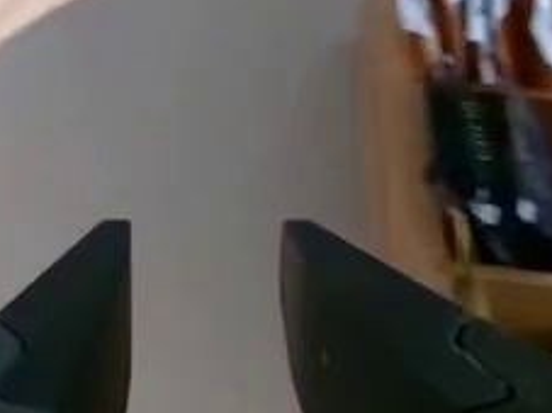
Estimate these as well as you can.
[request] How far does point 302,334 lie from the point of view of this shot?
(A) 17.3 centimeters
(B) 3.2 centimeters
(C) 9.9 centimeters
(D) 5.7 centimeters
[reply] (C)
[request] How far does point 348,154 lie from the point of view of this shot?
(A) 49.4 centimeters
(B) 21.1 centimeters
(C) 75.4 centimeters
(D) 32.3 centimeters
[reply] (D)
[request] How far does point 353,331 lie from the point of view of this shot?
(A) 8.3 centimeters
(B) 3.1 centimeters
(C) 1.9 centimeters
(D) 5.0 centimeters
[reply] (A)
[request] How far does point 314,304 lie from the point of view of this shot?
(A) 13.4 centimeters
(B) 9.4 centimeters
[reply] (B)
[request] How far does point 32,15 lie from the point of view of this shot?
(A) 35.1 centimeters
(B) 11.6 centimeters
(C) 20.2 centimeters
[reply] (A)
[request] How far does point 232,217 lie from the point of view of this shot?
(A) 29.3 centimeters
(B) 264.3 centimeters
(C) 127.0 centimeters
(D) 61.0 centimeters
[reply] (A)
